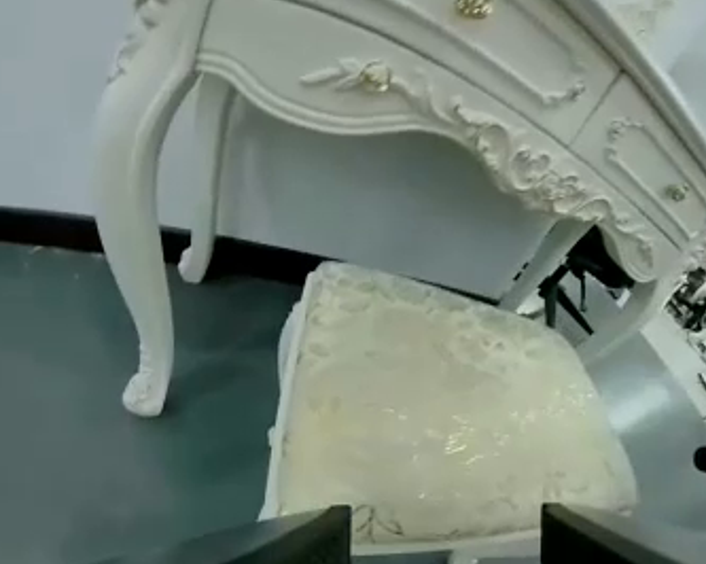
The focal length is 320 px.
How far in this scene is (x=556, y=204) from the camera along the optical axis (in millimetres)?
378

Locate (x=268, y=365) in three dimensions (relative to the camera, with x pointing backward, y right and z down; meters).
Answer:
(-0.707, -0.192, 0.178)

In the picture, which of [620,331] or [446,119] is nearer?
[446,119]

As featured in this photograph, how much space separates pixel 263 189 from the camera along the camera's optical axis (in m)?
0.780

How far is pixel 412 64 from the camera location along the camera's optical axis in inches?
10.90

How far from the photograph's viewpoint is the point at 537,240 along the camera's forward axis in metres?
0.904

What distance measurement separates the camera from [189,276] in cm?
80.6

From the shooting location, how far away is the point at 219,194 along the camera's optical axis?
2.532 ft

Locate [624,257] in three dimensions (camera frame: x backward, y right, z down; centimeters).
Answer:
(-42.3, 44.6, -6.7)

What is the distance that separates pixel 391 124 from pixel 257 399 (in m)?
0.556

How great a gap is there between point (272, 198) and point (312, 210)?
9.9 cm

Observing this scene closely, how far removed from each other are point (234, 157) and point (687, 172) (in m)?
0.849

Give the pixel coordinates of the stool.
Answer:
(444, 416)

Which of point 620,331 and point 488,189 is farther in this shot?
point 488,189

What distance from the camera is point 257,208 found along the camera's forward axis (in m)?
0.806

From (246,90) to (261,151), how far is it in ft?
1.551

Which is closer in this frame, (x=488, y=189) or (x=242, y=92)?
(x=242, y=92)

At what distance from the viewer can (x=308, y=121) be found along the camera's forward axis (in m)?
0.300
